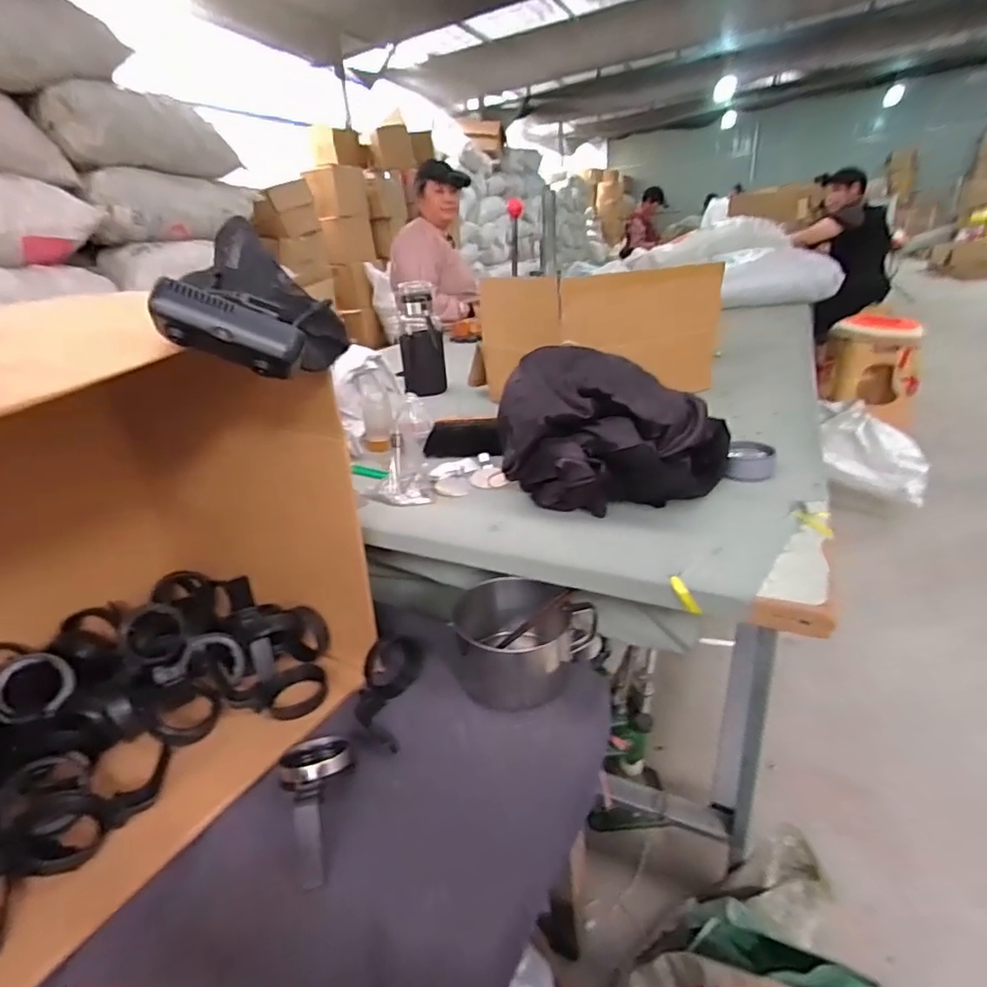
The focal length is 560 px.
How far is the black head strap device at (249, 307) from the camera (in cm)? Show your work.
Edge pixels: (219, 228), (343, 354)
True span ≈ 14.6 cm
Span in the image = √((343 − 219)² + (354 − 228)²) = 177 px
Distance from the camera = focal length × true span / span in the image = 560 × 14.6 / 177 = 46.2 cm
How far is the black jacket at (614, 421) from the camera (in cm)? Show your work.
Edge pixels: (499, 434), (730, 434)
True span ≈ 26.9 cm
Span in the image = 730 − 499 = 231 px
Distance from the camera = focal length × true span / span in the image = 560 × 26.9 / 231 = 65.2 cm
